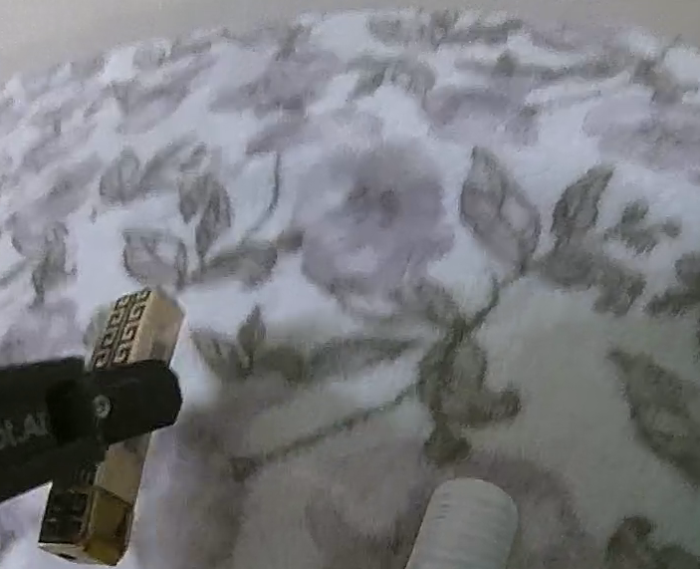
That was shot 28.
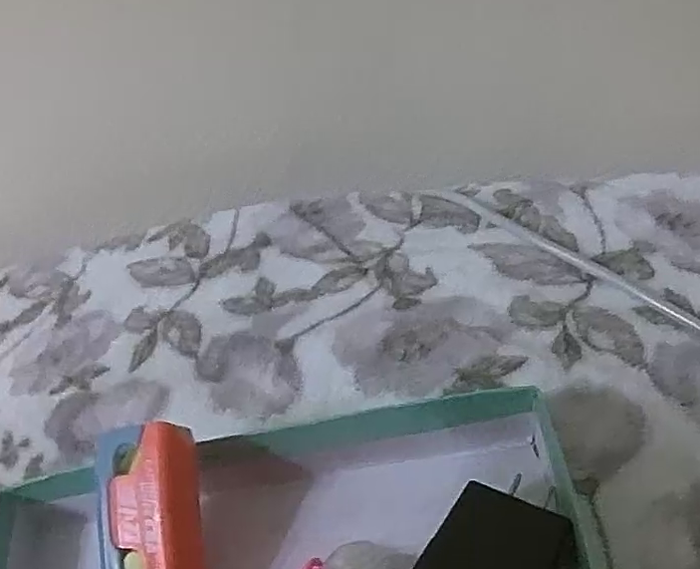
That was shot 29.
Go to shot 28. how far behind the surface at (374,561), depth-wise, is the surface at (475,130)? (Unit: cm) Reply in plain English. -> The camera's distance to the surface at (475,130) is greater than its distance to the surface at (374,561) by 11.2 cm.
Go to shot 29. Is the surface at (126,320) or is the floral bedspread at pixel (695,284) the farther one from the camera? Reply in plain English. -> Of the surface at (126,320) and the floral bedspread at pixel (695,284), the one with the larger depth is the surface at (126,320).
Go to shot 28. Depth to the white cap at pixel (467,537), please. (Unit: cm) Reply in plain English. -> The camera sees the white cap at pixel (467,537) at a depth of 11.4 cm.
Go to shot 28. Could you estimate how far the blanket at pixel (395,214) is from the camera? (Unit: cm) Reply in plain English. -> The distance from the camera to the blanket at pixel (395,214) is 22.7 cm.
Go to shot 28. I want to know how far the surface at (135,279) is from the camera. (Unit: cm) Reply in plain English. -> From the lens, the surface at (135,279) is about 24.7 cm away.
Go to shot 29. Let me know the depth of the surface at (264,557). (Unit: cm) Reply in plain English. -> The surface at (264,557) has a depth from the camera of 20.6 cm.
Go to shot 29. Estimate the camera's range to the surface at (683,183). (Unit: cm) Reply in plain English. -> The distance between the lens and the surface at (683,183) is 33.4 cm.
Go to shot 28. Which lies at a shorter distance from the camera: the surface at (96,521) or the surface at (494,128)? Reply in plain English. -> Looking at the surface at (96,521) and the surface at (494,128), what sits nearer the lens is the surface at (96,521).
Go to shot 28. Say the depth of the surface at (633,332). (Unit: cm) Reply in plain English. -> The picture puts the surface at (633,332) at a depth of 16.7 cm.
